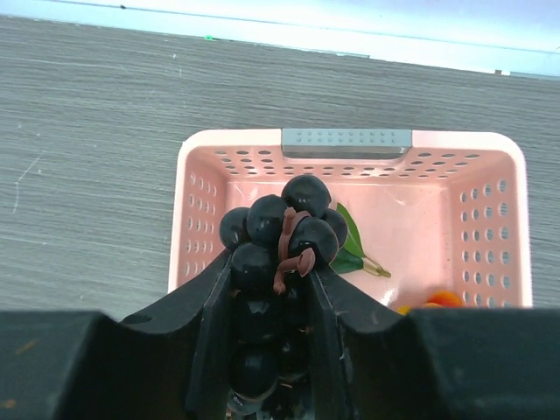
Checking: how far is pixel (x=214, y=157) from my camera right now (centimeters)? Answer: 23.6
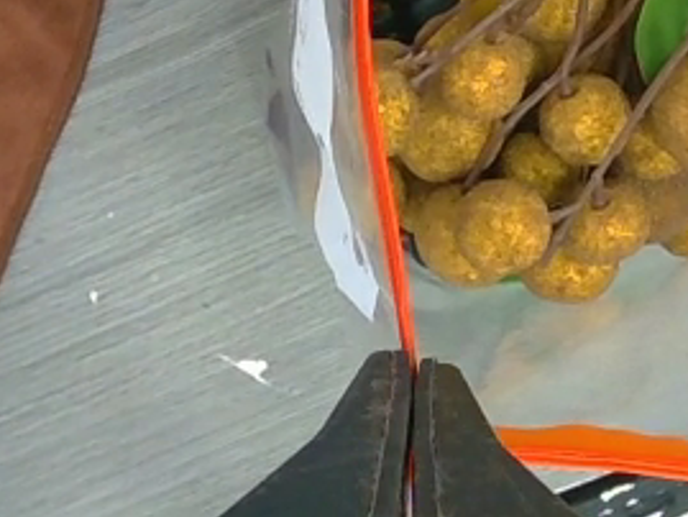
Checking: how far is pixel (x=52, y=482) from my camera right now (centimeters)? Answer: 43.2
